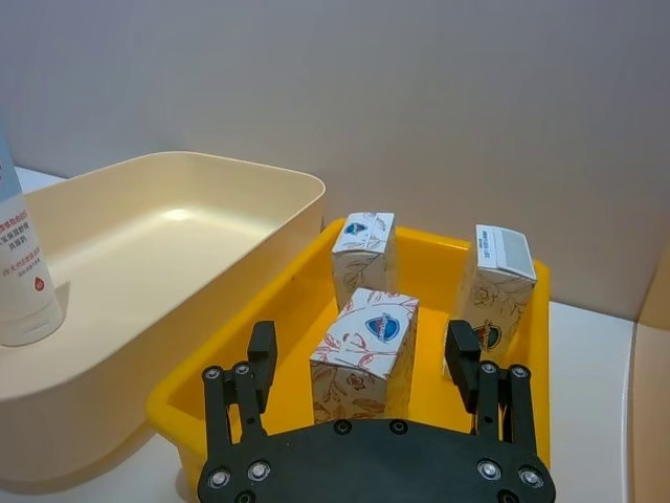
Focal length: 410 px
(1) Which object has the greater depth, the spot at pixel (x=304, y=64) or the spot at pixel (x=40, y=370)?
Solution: spot at pixel (x=304, y=64)
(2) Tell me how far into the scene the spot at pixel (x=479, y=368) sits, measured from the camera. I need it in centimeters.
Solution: 14.8
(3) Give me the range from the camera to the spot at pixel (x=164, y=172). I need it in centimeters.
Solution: 50.9
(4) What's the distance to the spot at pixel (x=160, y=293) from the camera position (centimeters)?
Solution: 38.8
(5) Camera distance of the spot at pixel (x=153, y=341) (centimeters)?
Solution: 23.4
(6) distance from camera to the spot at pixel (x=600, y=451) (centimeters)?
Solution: 26.0
